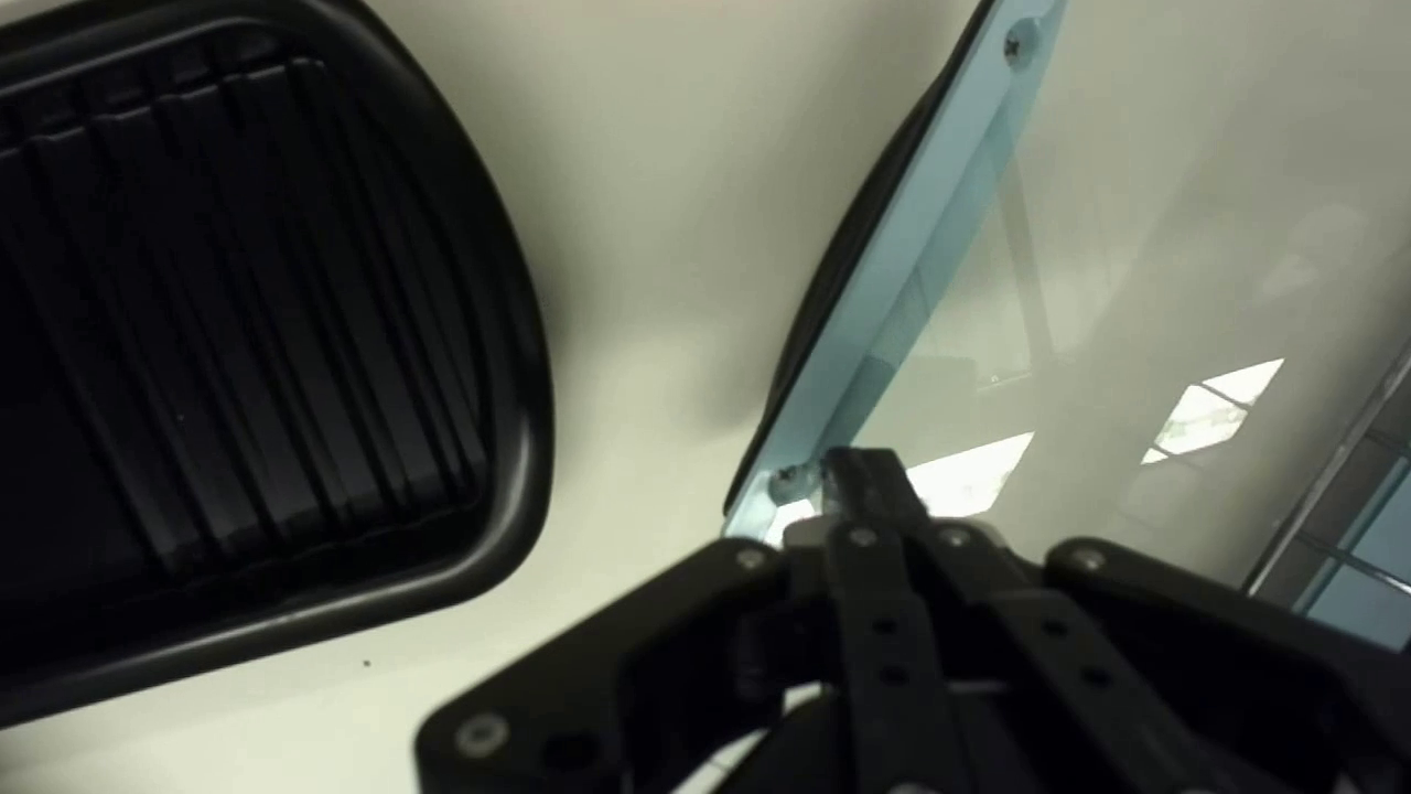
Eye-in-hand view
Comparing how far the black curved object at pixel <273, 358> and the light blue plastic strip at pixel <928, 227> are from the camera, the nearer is the light blue plastic strip.
